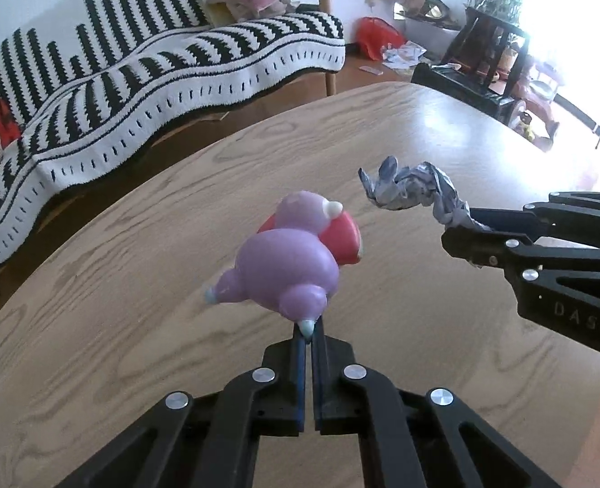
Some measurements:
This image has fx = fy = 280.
Which is more close to camera, the surface at (134,436) or the surface at (428,223)? -> The surface at (134,436).
How far off is the surface at (121,110) from whoever took this picture? Roughly is fine. Say it as you would aloud. -> Five hundred twenty-nine millimetres.
Which is the more faraway one, the surface at (422,47) or the surface at (494,225)? -> The surface at (422,47).
Please compare the surface at (371,296) and the surface at (258,222) and say which is nearer to the camera. -> The surface at (371,296).
how far apart the surface at (258,222) and the surface at (422,47)
Roughly is fine. Say it as you would aloud. -> Two thousand four hundred ninety-nine millimetres.
Can you estimate how far the surface at (428,223) is from the surface at (494,225)? Roughly is fine. Say it as you would aloud. -> One hundred five millimetres.
